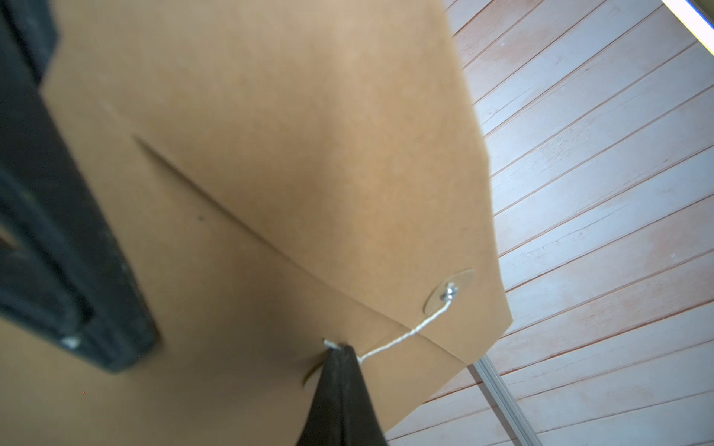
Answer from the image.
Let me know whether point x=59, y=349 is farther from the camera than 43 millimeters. yes
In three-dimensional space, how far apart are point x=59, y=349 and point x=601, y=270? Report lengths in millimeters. 702
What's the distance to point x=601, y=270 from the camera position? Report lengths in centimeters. 47.5
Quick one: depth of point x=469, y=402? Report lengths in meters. 0.568
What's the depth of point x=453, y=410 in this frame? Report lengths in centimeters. 58.2
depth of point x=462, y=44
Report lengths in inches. 21.5
